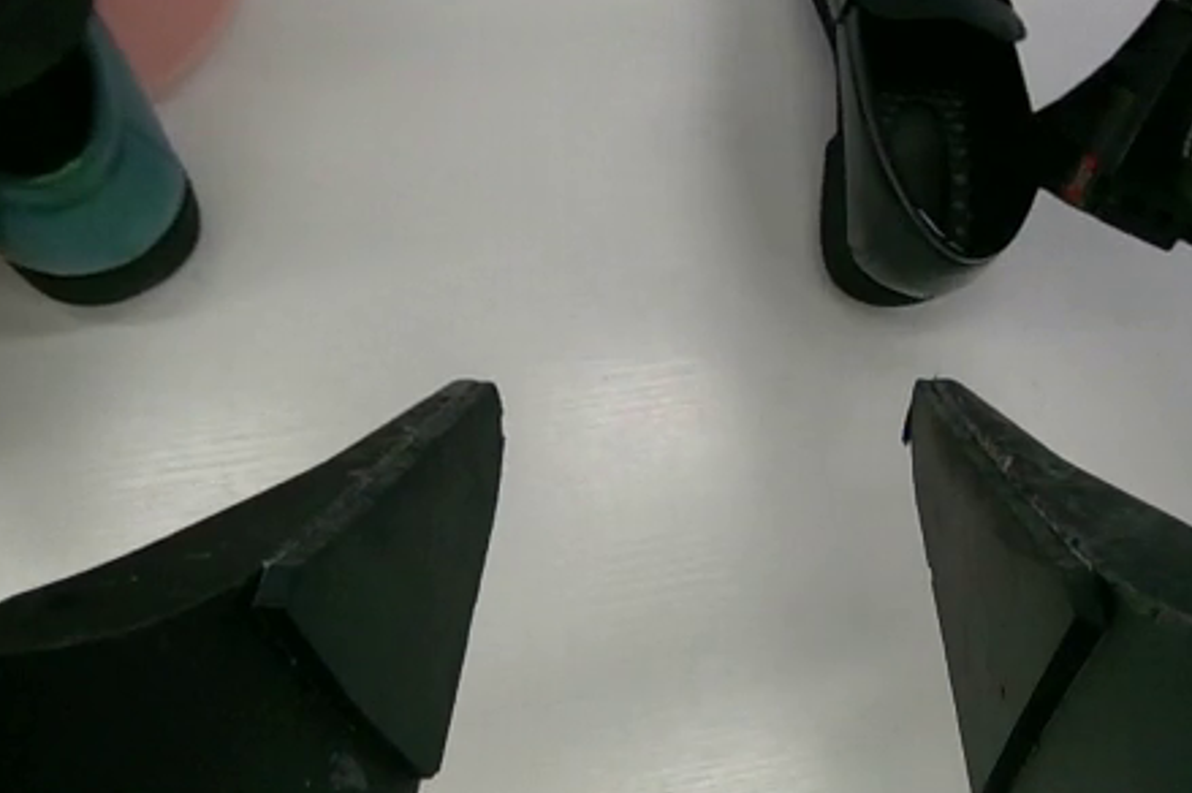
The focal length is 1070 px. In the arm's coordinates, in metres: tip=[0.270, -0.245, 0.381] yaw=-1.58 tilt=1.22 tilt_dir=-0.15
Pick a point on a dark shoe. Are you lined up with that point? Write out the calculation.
Dark shoe: at (929, 186)
Spot straight below the gripper: (451, 550)
Error right in the picture: about 0.191 m
Error up in the picture: about 0.159 m
Picture right, in the arm's axes = (cos(yaw), sin(yaw)) = (cos(-1.58), sin(-1.58)) = (-0.009, -1.000)
Picture up, in the arm's axes = (-sin(yaw), cos(yaw)) = (1.000, -0.009)
Move = error right * picture right + error up * picture up = 0.191 * (-0.009, -1.000) + 0.159 * (1.000, -0.009) = (0.157, -0.192) m
New position = tip + move = (0.270, -0.245) + (0.157, -0.192) = (0.427, -0.437) m
Distance to move = sqrt(0.157^2 + (-0.192)^2) = 0.248 m
Lined up (within 0.02 m)? 0.248 >= 0.02, so no
